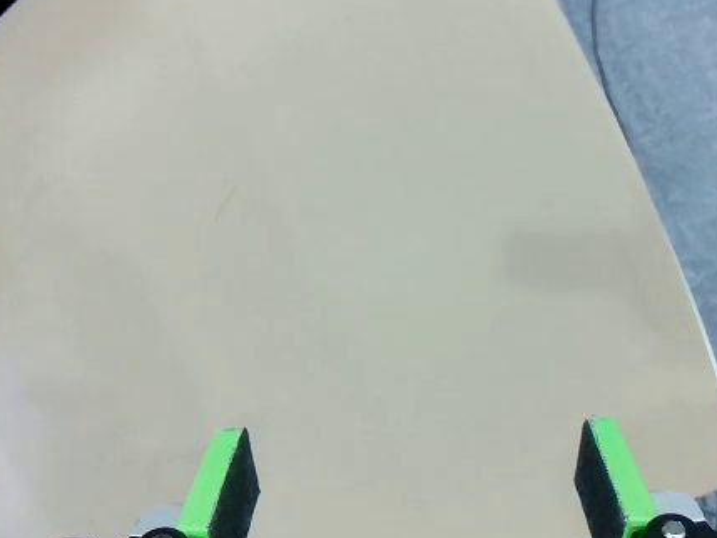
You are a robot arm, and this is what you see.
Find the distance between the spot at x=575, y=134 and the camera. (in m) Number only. 0.350
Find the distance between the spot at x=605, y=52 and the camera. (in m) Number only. 1.145
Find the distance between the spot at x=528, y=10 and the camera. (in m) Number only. 0.349
